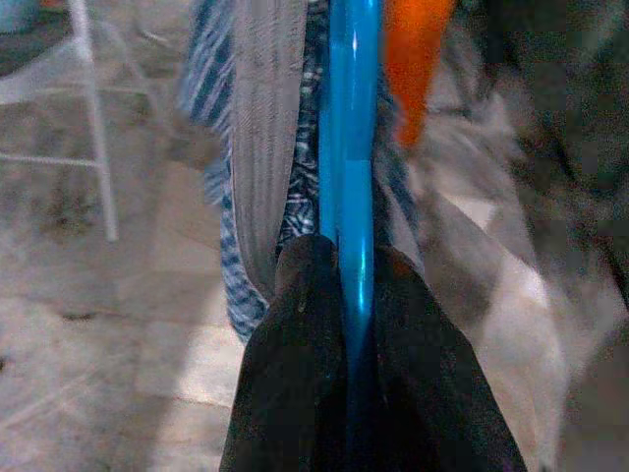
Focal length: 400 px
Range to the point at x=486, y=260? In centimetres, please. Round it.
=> ~94 centimetres
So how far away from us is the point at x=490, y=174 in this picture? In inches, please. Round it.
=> ~44 inches
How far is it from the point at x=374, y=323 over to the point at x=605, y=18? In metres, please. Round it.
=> ~1.13 metres
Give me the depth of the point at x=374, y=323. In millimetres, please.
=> ~69 millimetres
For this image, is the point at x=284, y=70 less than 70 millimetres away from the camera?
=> nope
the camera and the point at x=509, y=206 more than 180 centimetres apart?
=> nope
